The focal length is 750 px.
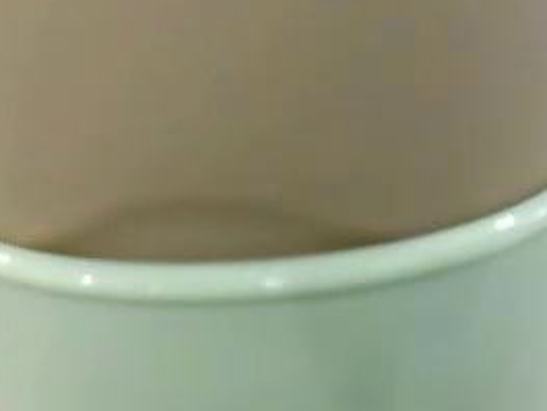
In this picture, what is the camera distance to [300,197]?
6.3cm

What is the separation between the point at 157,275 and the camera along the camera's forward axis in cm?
6.4

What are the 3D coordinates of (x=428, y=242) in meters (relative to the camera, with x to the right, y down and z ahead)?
(0.014, 0.003, 0.065)

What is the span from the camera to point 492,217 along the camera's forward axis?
0.223 feet

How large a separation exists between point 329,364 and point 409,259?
0.46 inches

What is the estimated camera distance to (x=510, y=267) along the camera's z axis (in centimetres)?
6.9

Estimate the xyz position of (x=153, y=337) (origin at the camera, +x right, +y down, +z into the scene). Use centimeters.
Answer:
(-1.1, 1.2, 6.5)

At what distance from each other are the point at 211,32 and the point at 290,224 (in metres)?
0.017

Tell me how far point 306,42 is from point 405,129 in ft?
0.037

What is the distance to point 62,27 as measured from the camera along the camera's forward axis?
0.059 metres

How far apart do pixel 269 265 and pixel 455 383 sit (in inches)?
0.91

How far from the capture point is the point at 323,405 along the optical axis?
0.067 m

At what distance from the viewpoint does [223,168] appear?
62 mm

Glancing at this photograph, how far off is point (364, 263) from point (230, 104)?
0.018 meters

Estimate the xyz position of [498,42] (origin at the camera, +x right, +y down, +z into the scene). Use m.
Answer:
(0.020, -0.014, 0.063)

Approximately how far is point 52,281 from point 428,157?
0.035m

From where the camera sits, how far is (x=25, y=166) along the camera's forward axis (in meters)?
0.065

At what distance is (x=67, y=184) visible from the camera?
2.53 inches
